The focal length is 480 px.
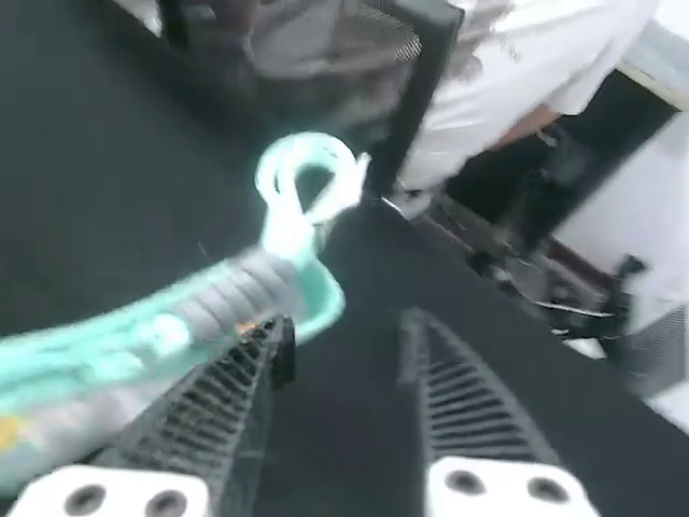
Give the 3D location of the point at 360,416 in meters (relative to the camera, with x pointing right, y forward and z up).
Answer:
(0.004, 0.335, -0.108)

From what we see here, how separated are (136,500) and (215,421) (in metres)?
0.02

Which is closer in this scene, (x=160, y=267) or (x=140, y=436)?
(x=140, y=436)

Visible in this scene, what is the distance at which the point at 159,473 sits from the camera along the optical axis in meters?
0.08

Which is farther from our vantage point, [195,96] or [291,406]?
[195,96]

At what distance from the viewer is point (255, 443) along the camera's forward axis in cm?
10.4

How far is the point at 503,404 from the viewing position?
0.09 metres

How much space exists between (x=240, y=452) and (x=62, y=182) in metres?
0.37

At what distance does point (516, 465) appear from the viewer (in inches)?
3.10

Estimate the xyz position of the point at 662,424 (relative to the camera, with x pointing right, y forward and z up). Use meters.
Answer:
(0.253, 0.399, -0.136)

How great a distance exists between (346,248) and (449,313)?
0.344 feet

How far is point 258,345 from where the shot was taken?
12.2cm

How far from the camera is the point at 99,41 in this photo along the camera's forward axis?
1.616ft

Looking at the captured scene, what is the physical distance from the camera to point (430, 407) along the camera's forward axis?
0.303 ft

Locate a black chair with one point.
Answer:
(323, 43)

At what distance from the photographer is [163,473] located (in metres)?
0.08

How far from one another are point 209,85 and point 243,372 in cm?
45.9

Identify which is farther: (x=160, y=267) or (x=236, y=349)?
(x=160, y=267)
